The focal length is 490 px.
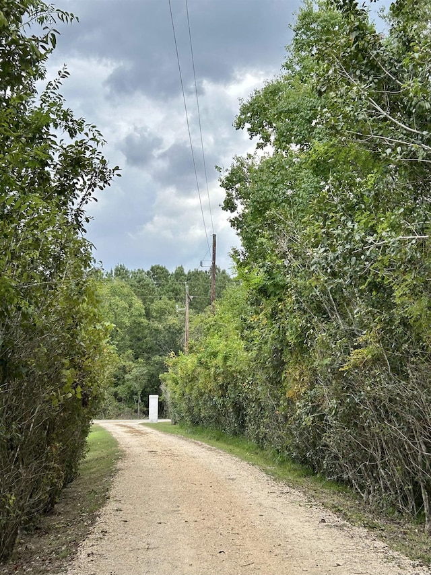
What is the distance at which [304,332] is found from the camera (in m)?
9.01

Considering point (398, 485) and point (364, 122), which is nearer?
point (364, 122)

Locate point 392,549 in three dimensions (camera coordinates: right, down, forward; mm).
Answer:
(1968, 2921, 5453)

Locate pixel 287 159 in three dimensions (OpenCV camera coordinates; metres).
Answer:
(2.24, -4.01, 15.31)

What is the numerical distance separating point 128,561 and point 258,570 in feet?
4.44

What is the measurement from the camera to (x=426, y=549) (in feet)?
18.2

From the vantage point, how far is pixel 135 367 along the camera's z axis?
55.7 m

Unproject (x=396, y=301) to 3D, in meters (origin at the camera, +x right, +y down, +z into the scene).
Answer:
(2.01, 0.15, 5.43)

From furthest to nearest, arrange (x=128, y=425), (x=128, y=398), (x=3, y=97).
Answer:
1. (x=128, y=398)
2. (x=128, y=425)
3. (x=3, y=97)

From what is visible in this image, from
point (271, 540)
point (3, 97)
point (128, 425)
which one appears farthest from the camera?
point (128, 425)

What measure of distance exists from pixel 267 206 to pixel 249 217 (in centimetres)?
92

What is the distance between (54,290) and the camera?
4758 mm

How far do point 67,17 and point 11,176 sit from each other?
54.8 inches

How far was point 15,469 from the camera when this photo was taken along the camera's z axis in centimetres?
544

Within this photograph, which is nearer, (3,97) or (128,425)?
(3,97)

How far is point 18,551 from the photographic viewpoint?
5730mm

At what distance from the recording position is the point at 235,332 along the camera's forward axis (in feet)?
59.8

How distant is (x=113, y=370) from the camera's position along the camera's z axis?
49.6 ft

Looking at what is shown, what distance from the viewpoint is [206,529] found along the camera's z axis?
20.2 feet

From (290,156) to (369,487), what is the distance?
1066cm

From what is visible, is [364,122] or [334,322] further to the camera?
[334,322]

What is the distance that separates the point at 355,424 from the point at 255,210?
9.13m

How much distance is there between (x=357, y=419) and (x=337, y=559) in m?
2.99
